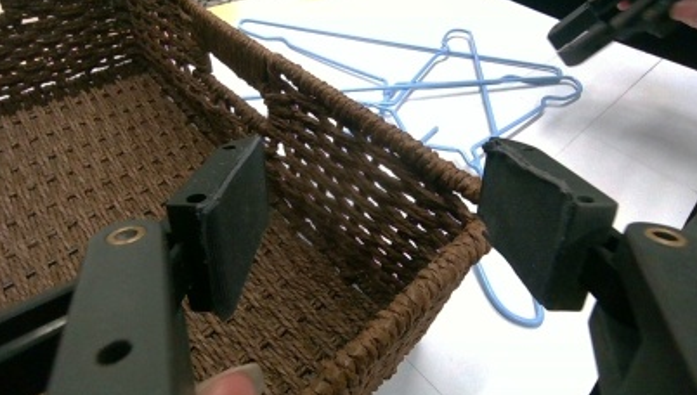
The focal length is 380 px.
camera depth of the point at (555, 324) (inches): 9
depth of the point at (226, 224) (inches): 3
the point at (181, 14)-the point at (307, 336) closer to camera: point at (307, 336)
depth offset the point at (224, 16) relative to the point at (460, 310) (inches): 11
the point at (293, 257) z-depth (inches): 10
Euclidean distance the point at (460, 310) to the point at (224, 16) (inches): 19
